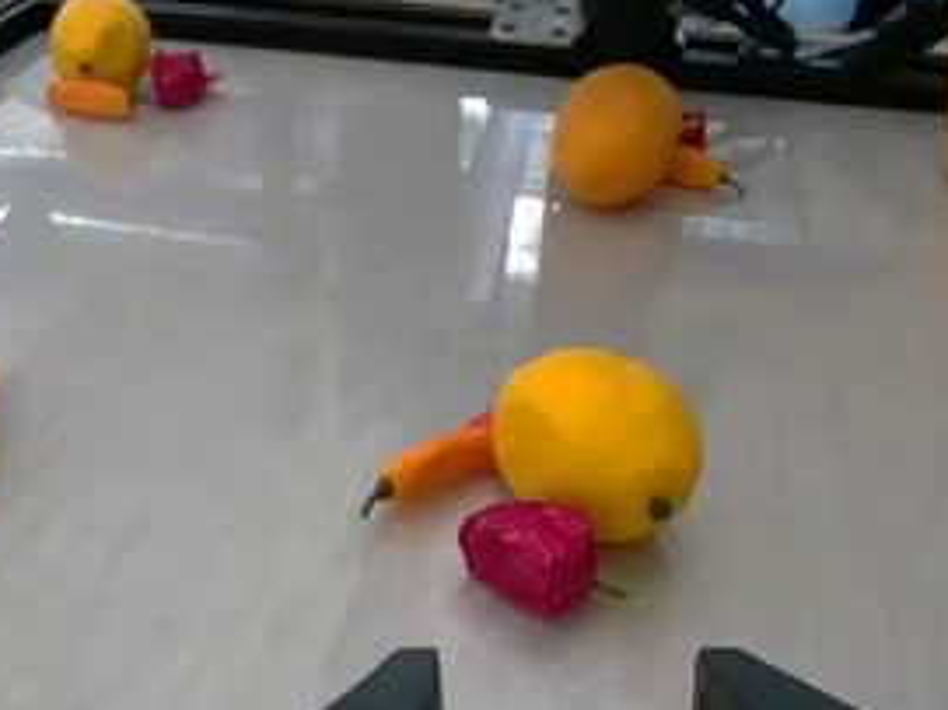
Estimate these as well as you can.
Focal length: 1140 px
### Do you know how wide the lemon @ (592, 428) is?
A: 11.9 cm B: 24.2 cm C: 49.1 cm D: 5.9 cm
D

